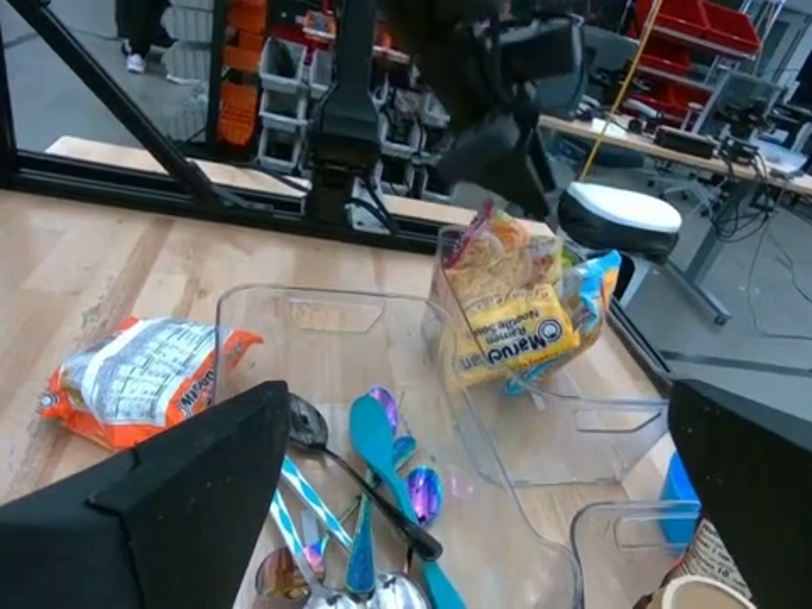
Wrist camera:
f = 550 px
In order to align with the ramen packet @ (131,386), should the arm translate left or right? For the ramen packet @ (131,386), it's left.
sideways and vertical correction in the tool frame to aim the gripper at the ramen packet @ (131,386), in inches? It's 8.0in left and 4.6in down in the gripper's frame.
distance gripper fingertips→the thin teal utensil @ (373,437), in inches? I'd put it at 12.2in.
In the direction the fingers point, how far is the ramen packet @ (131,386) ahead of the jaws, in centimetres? Still 22.3cm.
